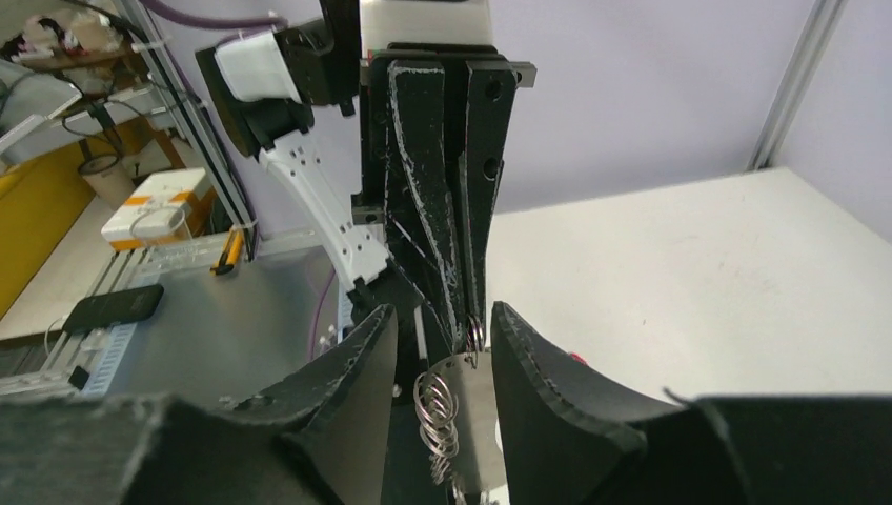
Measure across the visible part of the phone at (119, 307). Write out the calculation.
Physical size: about 15.9 cm
Opposite edges: (67, 318), (160, 299)
Size in the image = sqrt((160 - 67)^2 + (318 - 299)^2) = 95 px
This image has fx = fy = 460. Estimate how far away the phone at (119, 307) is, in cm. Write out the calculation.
Depth = focal length * physical size / size in the image = 460 * 15.9 / 95 = 77.0 cm
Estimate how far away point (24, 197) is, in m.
2.13
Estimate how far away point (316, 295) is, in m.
0.75
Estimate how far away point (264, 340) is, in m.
0.69
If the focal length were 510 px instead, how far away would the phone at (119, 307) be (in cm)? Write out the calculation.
Depth = focal length * physical size / size in the image = 510 * 15.9 / 95 = 85.4 cm
